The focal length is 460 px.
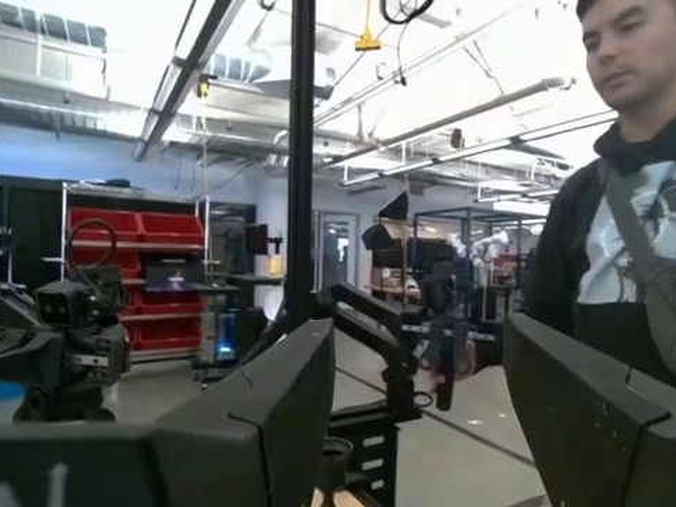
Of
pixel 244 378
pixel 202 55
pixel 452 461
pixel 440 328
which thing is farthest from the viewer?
pixel 202 55

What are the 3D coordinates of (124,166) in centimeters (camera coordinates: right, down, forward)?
(-223.5, -91.4, 503.1)

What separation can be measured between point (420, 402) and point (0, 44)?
190.42 inches

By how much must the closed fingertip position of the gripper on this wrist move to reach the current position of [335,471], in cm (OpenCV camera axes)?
(-2.2, 13.1, 20.8)

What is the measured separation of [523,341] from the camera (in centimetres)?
9.1

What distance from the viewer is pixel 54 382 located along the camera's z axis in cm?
53.0

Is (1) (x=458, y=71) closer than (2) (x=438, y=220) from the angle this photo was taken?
Yes

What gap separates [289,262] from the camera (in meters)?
0.826

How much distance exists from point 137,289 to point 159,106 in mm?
1810

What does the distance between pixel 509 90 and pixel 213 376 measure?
3.802 meters

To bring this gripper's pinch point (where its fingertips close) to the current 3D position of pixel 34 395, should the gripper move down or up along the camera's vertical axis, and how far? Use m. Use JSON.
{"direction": "down", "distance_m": 0.167}

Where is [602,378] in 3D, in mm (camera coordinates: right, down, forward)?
(42, 20, 69)

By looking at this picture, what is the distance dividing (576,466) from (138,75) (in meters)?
5.168

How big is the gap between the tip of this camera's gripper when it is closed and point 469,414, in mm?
3659

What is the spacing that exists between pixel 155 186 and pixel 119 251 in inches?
37.47

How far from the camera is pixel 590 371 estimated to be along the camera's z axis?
0.234 feet

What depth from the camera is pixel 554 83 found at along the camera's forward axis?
394.0 cm

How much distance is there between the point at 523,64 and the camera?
389.6 cm

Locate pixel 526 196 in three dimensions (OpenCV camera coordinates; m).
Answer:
(2.322, -0.705, 5.435)

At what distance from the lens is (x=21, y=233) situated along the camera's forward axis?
3935 mm

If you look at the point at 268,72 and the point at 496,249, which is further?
the point at 496,249

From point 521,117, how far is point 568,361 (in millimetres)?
5189

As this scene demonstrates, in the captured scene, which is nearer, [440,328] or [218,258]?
[440,328]

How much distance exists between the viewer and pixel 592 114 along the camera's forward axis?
4315mm

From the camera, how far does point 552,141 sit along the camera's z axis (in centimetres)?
481.9

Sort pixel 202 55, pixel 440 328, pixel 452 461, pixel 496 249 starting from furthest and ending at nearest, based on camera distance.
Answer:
pixel 496 249 → pixel 202 55 → pixel 452 461 → pixel 440 328

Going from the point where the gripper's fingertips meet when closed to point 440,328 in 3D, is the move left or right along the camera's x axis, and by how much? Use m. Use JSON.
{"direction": "right", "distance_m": 0.175}
